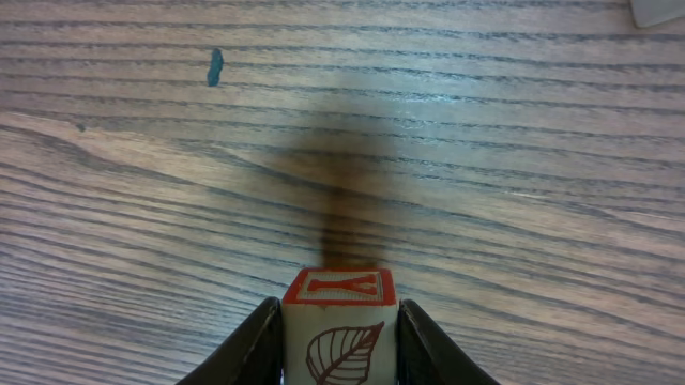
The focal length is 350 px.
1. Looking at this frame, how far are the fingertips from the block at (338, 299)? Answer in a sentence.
From the fingertips, the distance to the block at (338, 299) comes to 0.009m.
